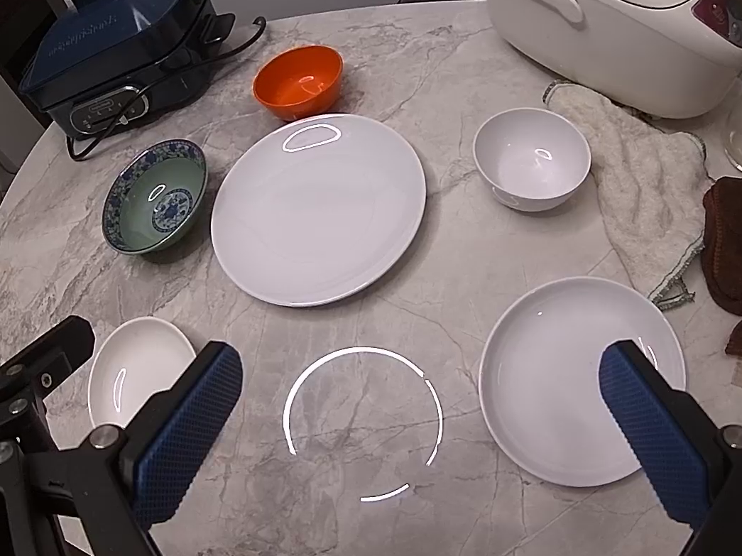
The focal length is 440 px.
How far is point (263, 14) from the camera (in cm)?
101.4
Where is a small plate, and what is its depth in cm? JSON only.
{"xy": [134, 371], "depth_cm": 35.7}
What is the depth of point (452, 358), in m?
0.348
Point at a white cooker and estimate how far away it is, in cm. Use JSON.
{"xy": [617, 3], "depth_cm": 33.2}
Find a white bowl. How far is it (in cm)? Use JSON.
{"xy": [532, 157], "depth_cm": 43.8}
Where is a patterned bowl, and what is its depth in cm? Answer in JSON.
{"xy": [155, 199], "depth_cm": 45.9}
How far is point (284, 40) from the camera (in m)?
0.611
